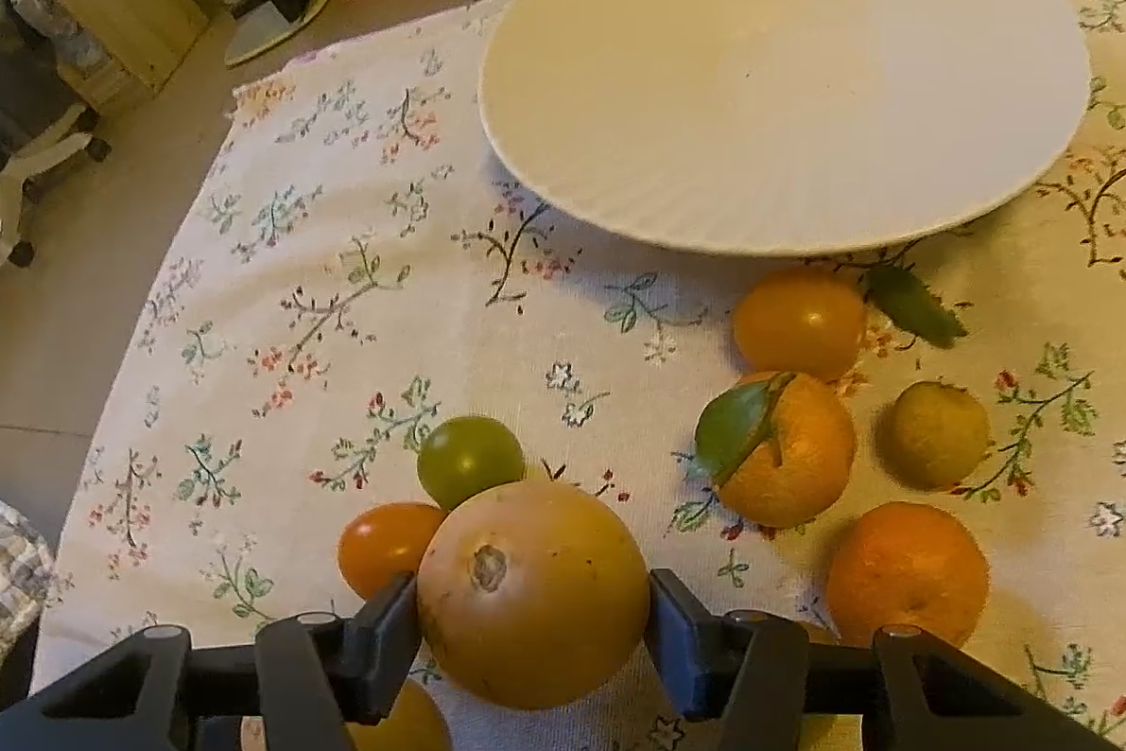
**is the large round orange-brown fruit at pixel [533, 594] over 0.1 m wide
(A) No (B) Yes**
(A) No

**Guess how far the leafed tangerine at pixel [788, 450] is from the lens.
(A) 0.15 m (B) 0.72 m (C) 0.43 m (D) 0.25 m**
(A) 0.15 m

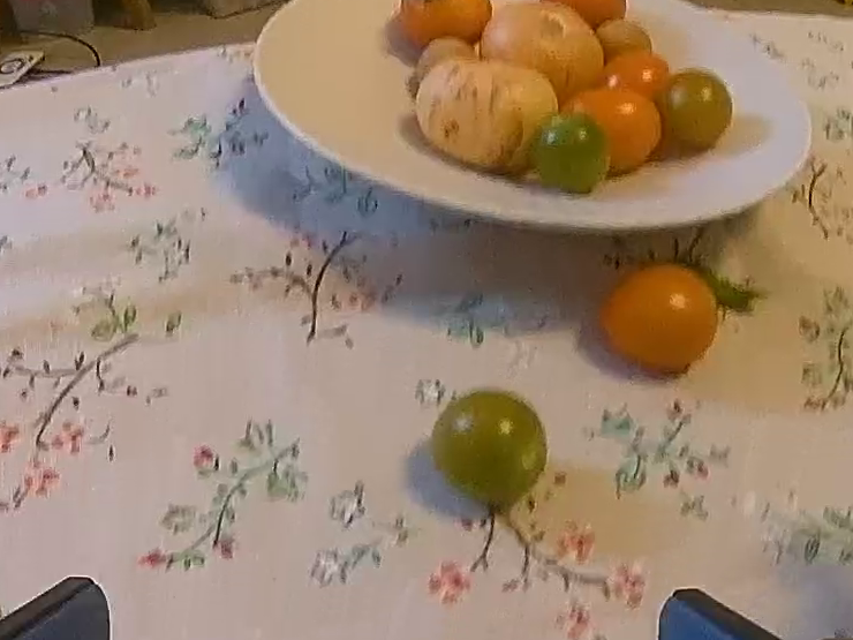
**is the green fruit at pixel [488, 445] over 0.069 m wide
(A) No (B) Yes**
(A) No

**Guess how far the green fruit at pixel [488, 445] is from the lens.
(A) 0.14 m (B) 0.32 m (C) 0.49 m (D) 0.21 m**
(D) 0.21 m

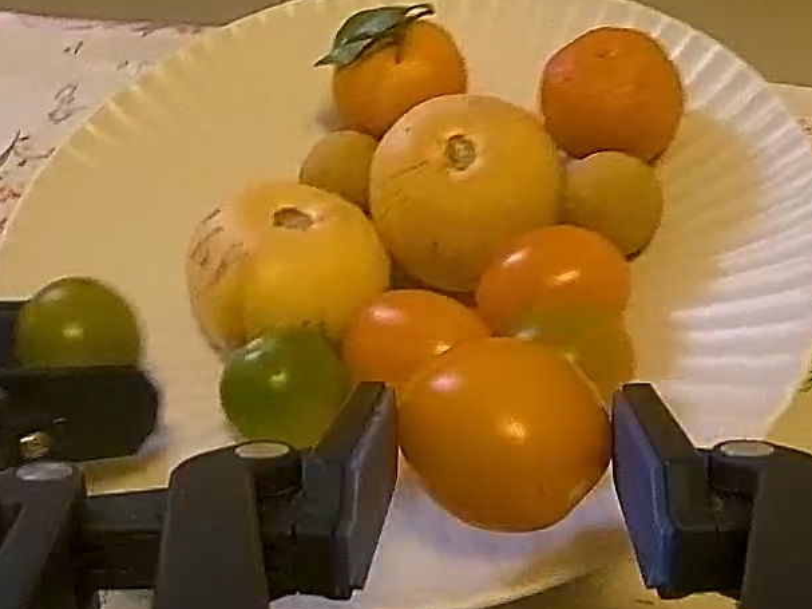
**is the orange tomato at pixel [506, 434] over 0.06 m wide
(A) Yes (B) No**
(B) No

**Guess how far the orange tomato at pixel [506, 434] is from the lens.
(A) 0.62 m (B) 0.14 m (C) 0.30 m**
(B) 0.14 m

